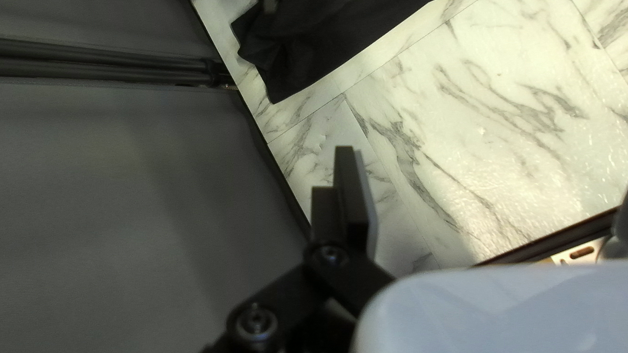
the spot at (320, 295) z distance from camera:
3.9 in
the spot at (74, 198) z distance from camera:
18.9 in
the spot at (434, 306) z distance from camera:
2.9 in
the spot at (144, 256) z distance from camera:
20.3 in
